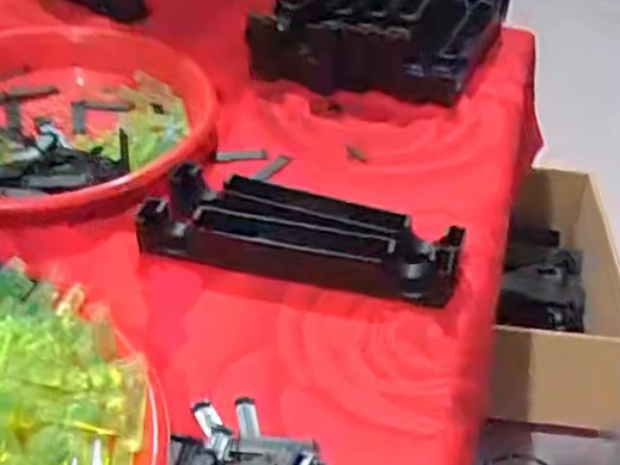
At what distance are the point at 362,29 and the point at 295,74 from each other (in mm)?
87

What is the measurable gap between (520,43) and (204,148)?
1.147 ft

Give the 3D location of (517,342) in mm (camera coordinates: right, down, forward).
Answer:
(242, 128, 940)

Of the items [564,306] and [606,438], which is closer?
[606,438]

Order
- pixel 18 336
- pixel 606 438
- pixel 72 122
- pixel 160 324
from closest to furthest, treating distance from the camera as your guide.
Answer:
1. pixel 18 336
2. pixel 160 324
3. pixel 72 122
4. pixel 606 438

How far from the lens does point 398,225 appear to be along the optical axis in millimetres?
499

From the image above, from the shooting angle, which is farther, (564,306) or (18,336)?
(564,306)

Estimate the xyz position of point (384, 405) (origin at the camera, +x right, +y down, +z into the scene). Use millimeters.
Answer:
(40, 92, 429)

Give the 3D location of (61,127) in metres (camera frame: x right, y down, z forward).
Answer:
(-0.183, -0.078, 0.596)

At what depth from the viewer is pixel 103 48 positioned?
674mm

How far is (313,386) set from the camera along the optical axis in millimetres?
434

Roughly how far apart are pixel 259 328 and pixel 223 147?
0.172 m

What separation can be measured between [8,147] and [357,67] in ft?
0.992

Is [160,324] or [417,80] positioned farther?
[417,80]

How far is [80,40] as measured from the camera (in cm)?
67.3

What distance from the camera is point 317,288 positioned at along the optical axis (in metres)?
0.495

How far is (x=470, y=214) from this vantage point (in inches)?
27.23

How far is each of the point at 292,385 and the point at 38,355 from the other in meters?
0.132

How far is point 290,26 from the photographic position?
2.113 feet

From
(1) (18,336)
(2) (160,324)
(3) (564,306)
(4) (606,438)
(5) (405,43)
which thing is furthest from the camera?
(3) (564,306)

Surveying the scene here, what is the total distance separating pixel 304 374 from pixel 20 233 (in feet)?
0.689

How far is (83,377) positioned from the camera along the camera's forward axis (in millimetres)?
384

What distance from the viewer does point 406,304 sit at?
490 mm
